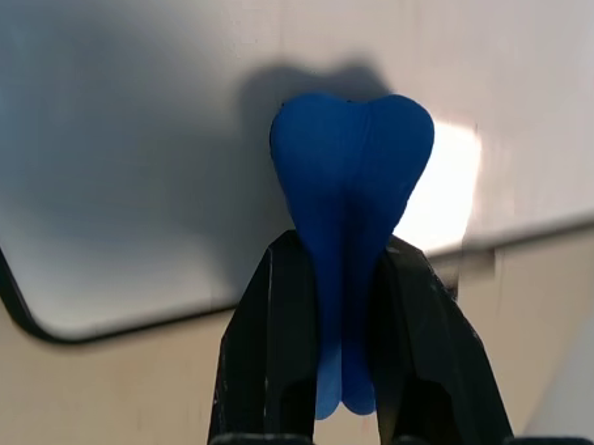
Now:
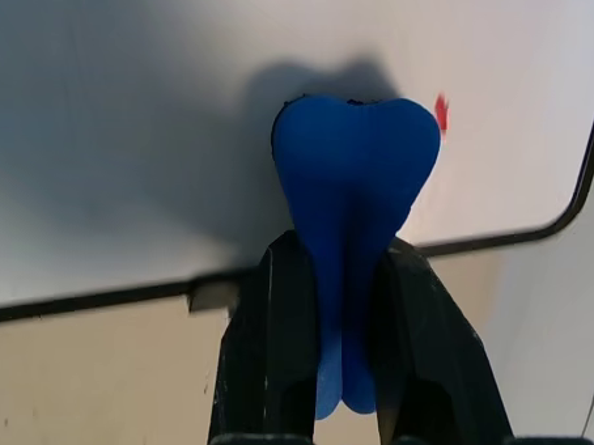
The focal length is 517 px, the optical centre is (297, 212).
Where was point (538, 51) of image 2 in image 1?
out of view
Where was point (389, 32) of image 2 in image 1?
[523, 41]
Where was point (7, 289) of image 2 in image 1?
[211, 296]
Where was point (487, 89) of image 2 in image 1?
out of view
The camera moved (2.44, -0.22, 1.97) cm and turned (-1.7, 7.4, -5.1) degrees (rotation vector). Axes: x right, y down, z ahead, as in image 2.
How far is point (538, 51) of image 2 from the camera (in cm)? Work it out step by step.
In image 1: out of view, so can't triangulate
Depth by eye: about 13.7 cm
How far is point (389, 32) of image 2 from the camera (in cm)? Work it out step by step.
In image 1: (523, 41)
Lens distortion: small
Corrected for the turn = (523, 41) rotated by (1.7, -7.4, 5.1) degrees = (463, 50)
Parallax in x = 463 - 389 = 74 px
Pixels from centre = 463 - 297 = 166 px
Depth = (focal length * move right - pixels from centre * move ahead) / parallax = (517 * 2.44 - 166 * 1.97) / 74 = (1261.48 - 327.02) / 74 = 934.46 / 74 = 12.6 cm
